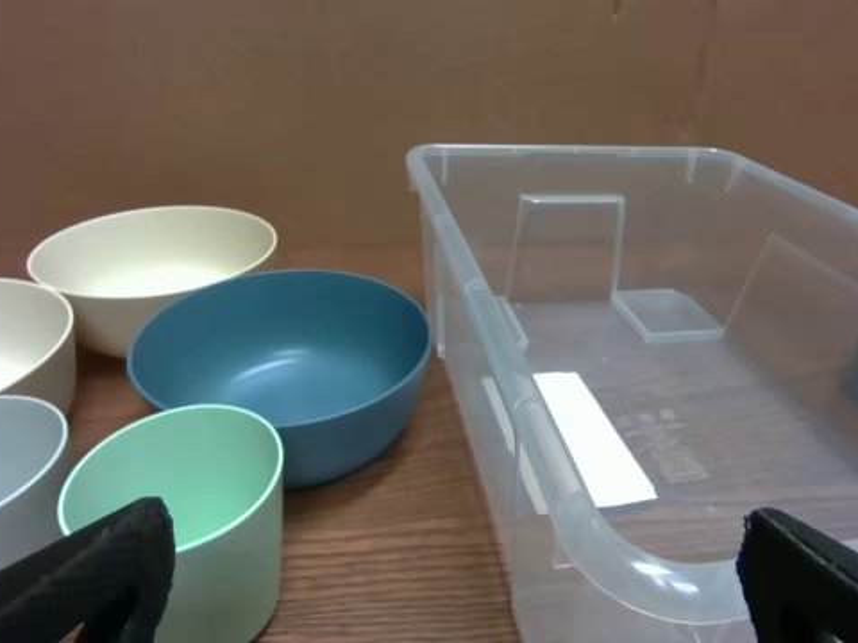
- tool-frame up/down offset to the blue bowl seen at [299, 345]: down: 12.6 cm
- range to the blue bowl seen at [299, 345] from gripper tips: 34.4 cm
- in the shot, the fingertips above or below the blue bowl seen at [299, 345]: below
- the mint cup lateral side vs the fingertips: left
